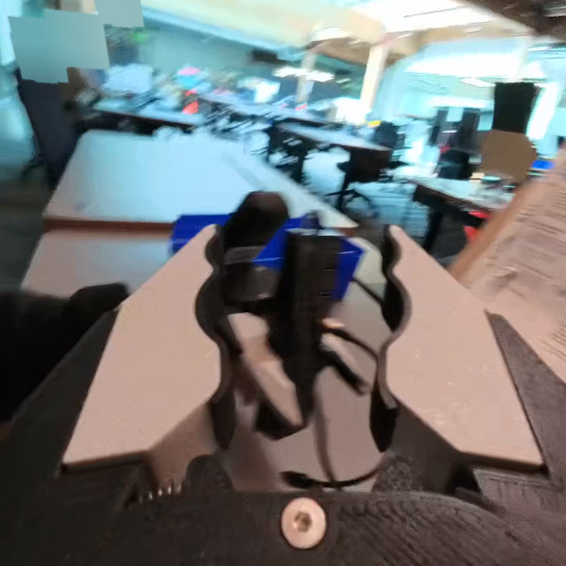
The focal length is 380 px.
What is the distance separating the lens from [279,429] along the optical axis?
303mm

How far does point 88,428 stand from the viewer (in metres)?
0.069

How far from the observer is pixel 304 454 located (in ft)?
1.311

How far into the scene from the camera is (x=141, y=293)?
98 millimetres

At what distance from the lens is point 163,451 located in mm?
66

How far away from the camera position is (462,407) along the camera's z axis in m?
0.068

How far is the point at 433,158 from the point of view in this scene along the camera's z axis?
4.666m

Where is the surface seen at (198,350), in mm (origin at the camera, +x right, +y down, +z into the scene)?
(-17, 14, 82)

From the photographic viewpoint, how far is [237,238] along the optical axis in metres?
0.323

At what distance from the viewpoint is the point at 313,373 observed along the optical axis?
29.0cm

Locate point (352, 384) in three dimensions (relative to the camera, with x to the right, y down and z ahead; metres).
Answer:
(0.057, 0.080, 0.304)

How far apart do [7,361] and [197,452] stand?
1.288ft

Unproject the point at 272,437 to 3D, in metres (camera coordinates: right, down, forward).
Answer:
(-0.006, 0.122, 0.311)
